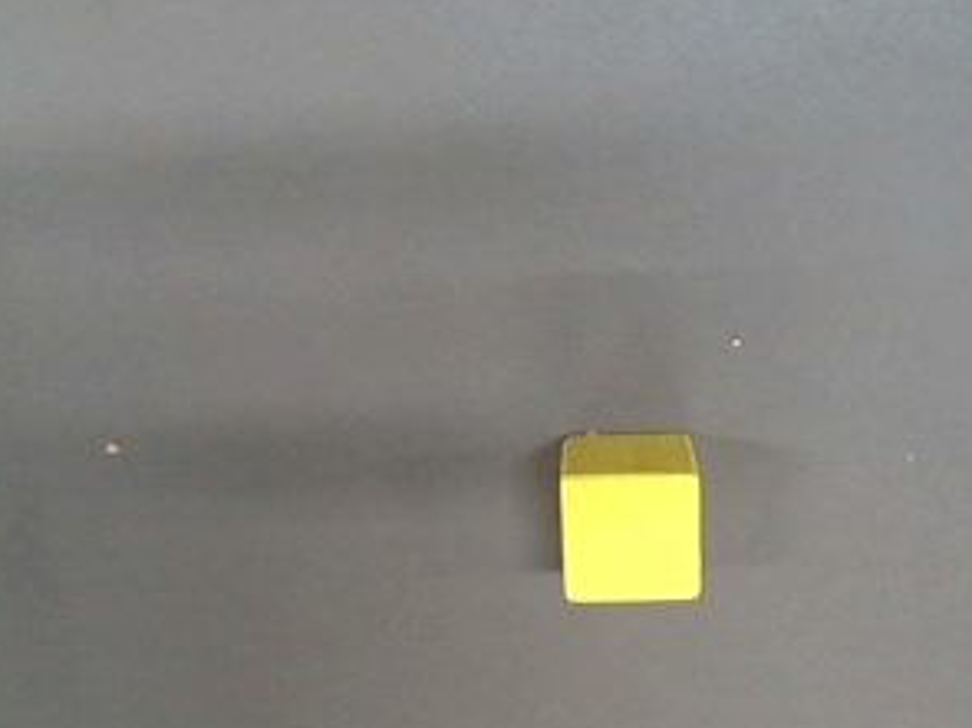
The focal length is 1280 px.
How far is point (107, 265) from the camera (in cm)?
48.4
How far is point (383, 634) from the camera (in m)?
0.526
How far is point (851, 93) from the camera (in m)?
0.452
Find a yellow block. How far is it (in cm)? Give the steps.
Position in the image: (634, 485)
Edge pixels: (630, 436), (630, 601)
Size in pixels = 601 - 436 = 165 px
Physical size ~ 6.2 cm
Depth = focal length * physical size / size in pixels = 1280 * 6.2 / 165 = 48.1 cm
